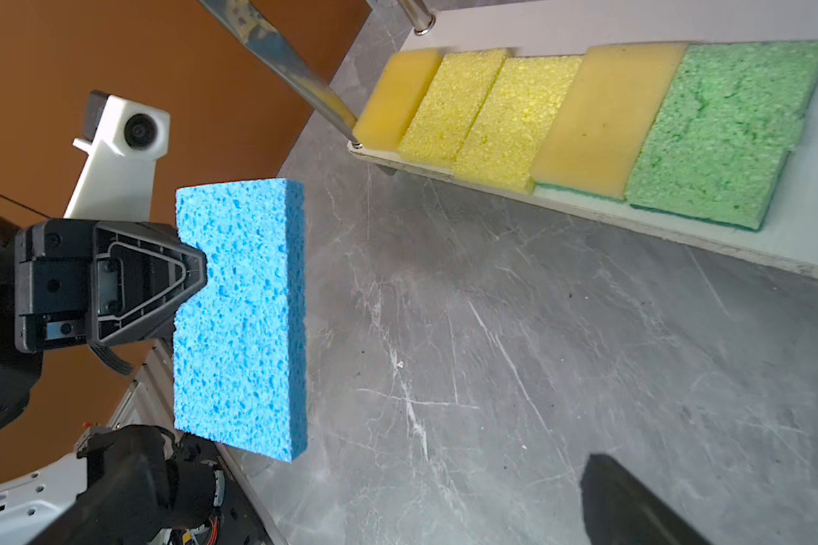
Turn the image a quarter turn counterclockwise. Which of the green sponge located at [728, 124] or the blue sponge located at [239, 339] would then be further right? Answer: The blue sponge.
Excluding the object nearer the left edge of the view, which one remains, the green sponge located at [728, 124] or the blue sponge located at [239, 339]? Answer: The green sponge.
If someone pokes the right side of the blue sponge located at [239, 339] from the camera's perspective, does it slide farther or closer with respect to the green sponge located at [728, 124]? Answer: Farther.
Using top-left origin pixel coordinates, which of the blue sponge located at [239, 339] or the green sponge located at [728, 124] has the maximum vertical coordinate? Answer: The blue sponge.
